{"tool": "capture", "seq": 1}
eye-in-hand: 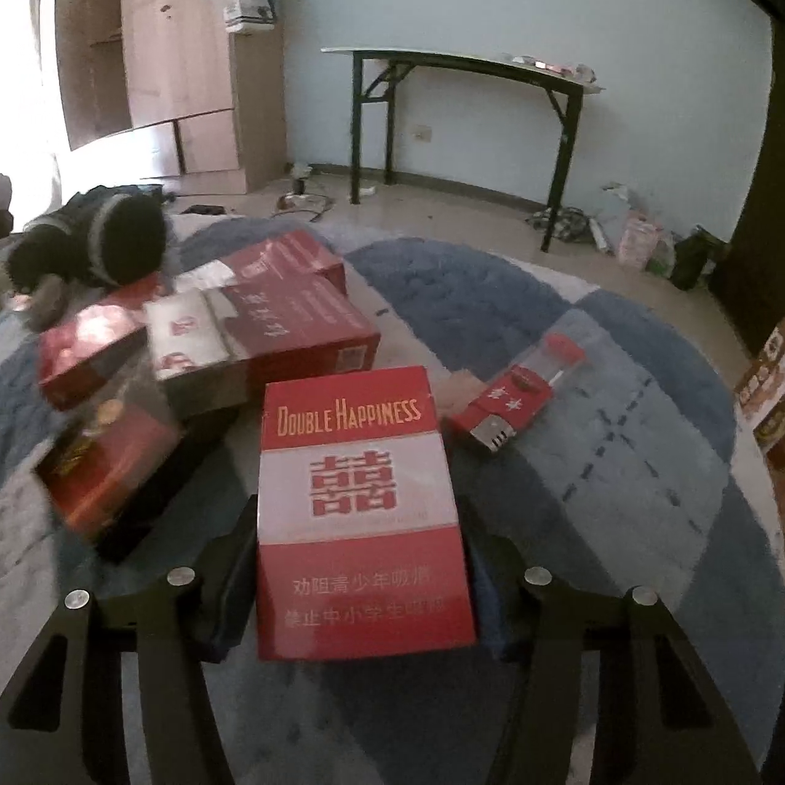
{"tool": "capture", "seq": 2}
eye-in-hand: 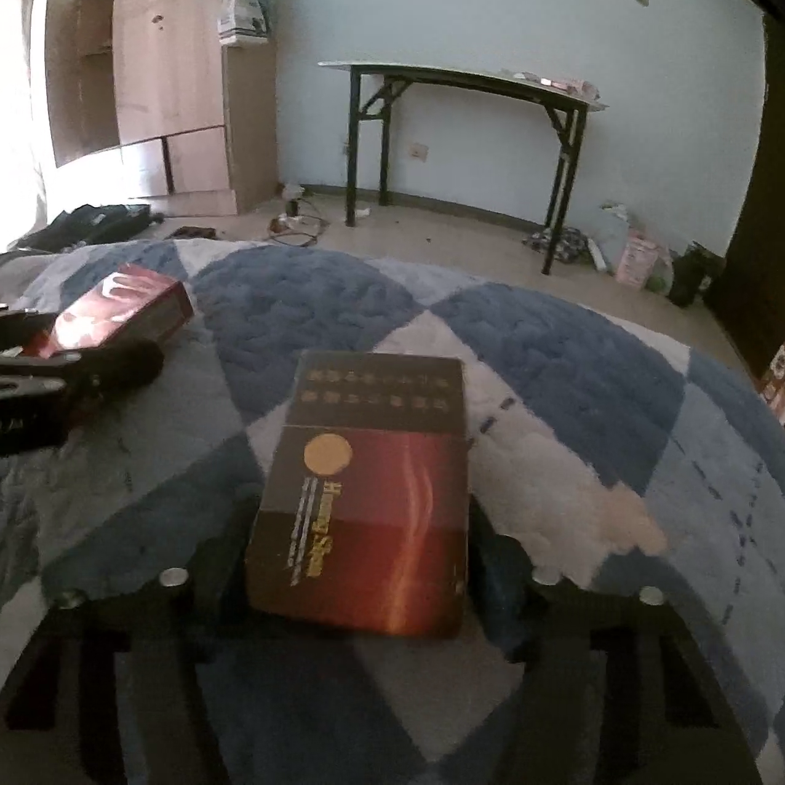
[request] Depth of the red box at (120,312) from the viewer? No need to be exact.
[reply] Approximately 6 inches.
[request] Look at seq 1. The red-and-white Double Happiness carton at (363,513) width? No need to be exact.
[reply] It measures about 2 inches.
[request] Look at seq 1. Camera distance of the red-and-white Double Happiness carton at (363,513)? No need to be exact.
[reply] That's 4 inches.
